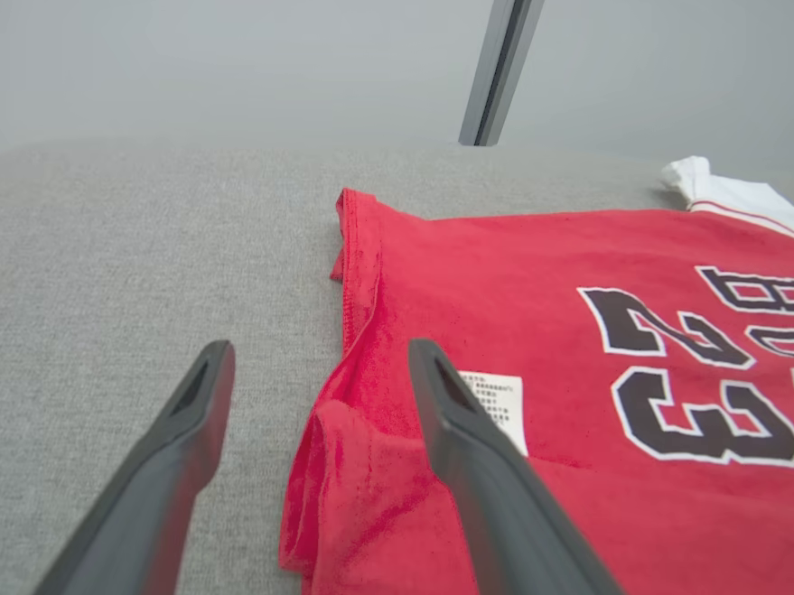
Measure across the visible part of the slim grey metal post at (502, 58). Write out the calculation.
Actual size ≈ 6.6 cm
Edge pixels: (480, 52), (522, 64)
Size in the image = √((522 − 480)² + (64 − 52)²) = 44 px
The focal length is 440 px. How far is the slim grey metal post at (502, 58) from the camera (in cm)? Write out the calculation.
Distance = focal length × actual size ÷ size in the image = 440 × 6.6 ÷ 44 = 66.0 cm
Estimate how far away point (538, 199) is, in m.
0.33
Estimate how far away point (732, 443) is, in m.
0.18
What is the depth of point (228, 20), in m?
0.61
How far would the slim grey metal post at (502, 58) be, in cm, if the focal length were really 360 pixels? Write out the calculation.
Distance = focal length × actual size ÷ size in the image = 360 × 6.6 ÷ 44 = 54.0 cm
